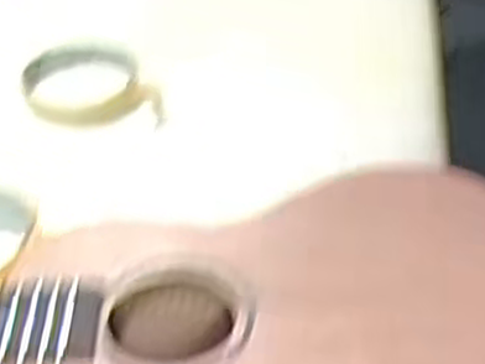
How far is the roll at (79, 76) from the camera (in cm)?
70.7
